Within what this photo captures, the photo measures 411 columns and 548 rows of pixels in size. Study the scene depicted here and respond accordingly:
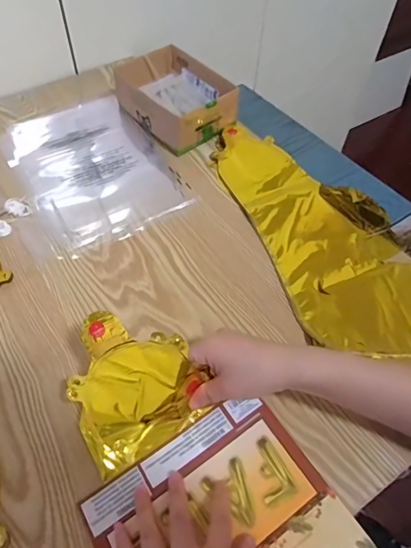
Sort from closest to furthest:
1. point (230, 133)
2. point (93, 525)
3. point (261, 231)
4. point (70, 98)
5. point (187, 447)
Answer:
1. point (93, 525)
2. point (187, 447)
3. point (261, 231)
4. point (230, 133)
5. point (70, 98)

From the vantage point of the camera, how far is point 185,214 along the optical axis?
0.573 meters

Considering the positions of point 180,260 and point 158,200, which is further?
point 158,200

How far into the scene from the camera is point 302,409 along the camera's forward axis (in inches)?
16.96

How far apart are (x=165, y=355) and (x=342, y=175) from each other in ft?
1.478

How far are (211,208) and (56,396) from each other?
317 mm

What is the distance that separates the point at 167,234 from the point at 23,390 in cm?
25.7

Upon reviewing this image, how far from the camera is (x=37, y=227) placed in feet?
1.792

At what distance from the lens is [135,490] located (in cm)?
37.4

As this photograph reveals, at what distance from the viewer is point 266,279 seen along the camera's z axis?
51.5cm

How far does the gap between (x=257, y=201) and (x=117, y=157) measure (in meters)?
0.230

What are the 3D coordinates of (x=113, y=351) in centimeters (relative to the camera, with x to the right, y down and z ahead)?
(-8.8, 7.3, 39.2)

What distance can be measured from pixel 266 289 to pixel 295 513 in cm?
23.0

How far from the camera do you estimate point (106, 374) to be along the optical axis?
0.394 m

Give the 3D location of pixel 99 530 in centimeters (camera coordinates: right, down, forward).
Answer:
(-9.1, 21.9, 35.9)

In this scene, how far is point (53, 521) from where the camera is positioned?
362mm

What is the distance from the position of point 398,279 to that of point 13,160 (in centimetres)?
57.6

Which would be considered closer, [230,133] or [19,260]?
[19,260]

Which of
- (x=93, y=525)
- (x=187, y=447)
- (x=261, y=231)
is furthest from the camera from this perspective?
(x=261, y=231)

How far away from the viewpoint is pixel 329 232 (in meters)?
0.563

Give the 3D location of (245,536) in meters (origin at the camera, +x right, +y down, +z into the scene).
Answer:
(0.031, 0.213, 0.352)

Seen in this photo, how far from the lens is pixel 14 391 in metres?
0.422

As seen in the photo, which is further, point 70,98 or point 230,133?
point 70,98
